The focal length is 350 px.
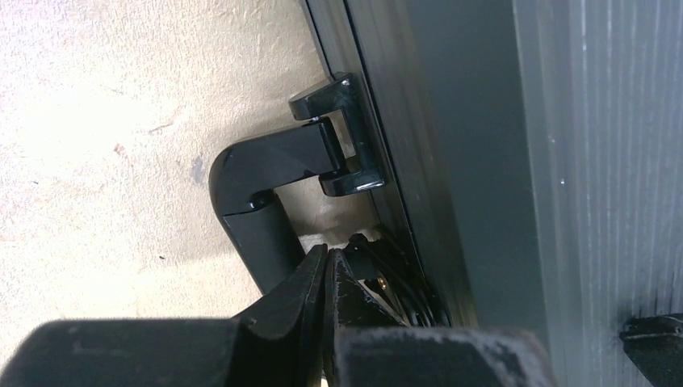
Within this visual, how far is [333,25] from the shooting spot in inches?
3.82

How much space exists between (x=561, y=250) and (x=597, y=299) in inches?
0.81

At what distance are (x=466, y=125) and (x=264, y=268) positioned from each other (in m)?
0.108

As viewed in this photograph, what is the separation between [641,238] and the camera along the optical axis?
0.245ft

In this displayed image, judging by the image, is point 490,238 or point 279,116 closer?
point 490,238

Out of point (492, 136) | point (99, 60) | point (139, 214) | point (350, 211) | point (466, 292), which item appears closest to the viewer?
point (492, 136)

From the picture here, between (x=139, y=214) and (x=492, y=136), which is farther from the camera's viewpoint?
(x=139, y=214)

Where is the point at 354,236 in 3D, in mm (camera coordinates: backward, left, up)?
(-149, -5, -18)

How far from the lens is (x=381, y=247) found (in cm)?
13.9

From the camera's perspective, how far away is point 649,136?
6.5 cm

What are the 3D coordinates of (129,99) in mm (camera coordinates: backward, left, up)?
(-127, 77, 34)

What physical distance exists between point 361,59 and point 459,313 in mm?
70

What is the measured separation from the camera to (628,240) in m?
0.073

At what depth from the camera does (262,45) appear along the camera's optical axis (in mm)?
133

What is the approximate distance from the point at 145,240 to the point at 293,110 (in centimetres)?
9.0

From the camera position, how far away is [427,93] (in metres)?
0.062

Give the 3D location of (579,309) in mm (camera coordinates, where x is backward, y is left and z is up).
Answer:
(-76, -53, -26)

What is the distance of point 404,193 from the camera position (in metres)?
0.097

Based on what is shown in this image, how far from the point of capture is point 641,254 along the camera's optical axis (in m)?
0.076

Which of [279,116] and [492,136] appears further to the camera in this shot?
[279,116]

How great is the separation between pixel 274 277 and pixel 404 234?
60mm

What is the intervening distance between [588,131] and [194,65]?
0.125 m

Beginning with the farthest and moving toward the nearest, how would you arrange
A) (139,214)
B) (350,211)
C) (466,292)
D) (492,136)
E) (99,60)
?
(350,211) > (139,214) > (99,60) > (466,292) > (492,136)
